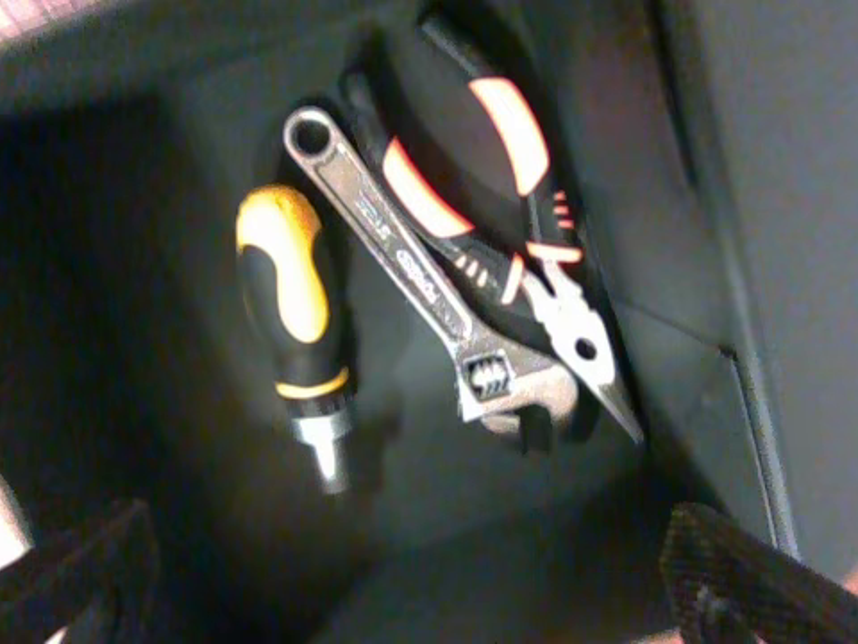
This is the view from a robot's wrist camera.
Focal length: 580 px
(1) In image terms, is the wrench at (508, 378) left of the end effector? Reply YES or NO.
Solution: NO
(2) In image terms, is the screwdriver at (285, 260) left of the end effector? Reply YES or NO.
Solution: YES
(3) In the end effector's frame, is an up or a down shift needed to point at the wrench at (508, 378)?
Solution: Down
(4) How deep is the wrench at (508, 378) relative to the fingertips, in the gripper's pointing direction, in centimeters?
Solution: About 11.3 centimeters
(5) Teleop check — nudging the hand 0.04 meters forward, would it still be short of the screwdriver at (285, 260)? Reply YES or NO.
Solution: YES
